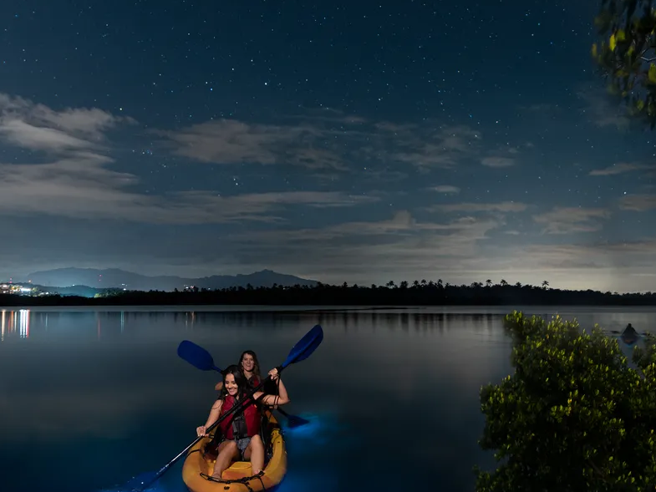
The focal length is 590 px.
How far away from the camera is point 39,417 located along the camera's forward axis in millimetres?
21049

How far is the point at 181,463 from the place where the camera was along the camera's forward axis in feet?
45.7

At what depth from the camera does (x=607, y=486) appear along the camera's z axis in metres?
6.41

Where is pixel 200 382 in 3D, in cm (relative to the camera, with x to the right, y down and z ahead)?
(-679, 731, 3124)

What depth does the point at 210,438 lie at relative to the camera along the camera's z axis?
10.8 m

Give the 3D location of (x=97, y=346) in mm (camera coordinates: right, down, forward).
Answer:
(-21224, 9239, 53196)

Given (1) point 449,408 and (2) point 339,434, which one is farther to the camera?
(1) point 449,408

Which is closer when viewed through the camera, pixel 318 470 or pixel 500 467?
pixel 500 467

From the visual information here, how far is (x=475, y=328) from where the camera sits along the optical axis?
254 feet

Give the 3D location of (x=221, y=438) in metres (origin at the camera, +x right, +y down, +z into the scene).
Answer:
(-1.95, 3.50, 10.67)

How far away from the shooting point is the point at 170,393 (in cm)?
2723

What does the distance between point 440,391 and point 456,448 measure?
11594 millimetres

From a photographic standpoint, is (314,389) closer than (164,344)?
Yes

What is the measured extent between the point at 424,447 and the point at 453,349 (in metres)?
32.1

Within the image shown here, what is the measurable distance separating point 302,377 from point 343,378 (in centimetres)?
227

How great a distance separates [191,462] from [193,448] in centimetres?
65

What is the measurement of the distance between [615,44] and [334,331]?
65465mm

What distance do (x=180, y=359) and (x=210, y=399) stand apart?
16237mm

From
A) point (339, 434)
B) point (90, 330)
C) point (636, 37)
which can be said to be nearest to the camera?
point (636, 37)

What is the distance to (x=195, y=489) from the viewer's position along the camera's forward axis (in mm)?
9284

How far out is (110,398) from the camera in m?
25.7

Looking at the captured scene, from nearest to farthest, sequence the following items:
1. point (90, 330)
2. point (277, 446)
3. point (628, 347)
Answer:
1. point (277, 446)
2. point (628, 347)
3. point (90, 330)

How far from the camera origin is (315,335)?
46.7 ft
